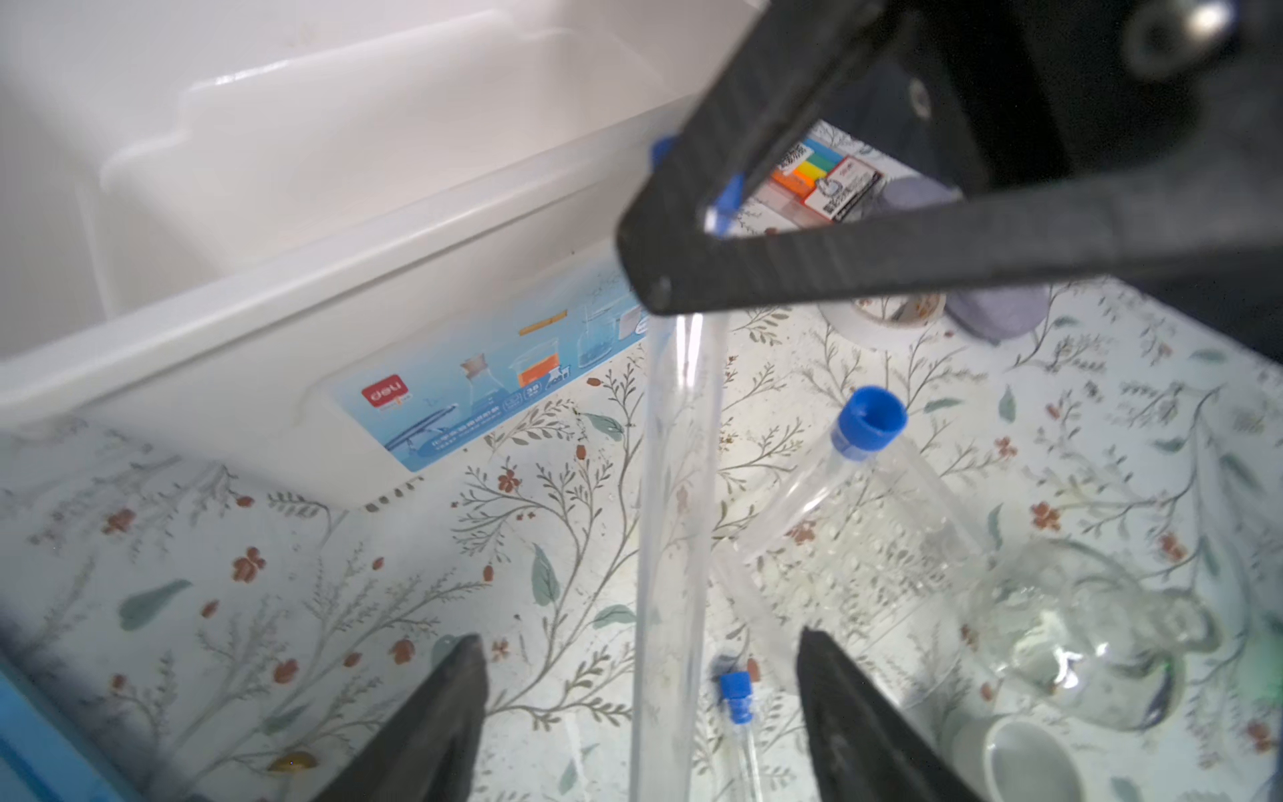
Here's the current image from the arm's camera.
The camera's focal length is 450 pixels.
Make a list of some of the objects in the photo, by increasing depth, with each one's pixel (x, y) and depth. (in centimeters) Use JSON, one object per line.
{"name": "white plastic bin", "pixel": [211, 214], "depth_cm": 27.4}
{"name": "clear flask with blue cap", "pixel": [862, 533], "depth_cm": 27.6}
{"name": "colorful small box", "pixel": [827, 182], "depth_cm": 40.5}

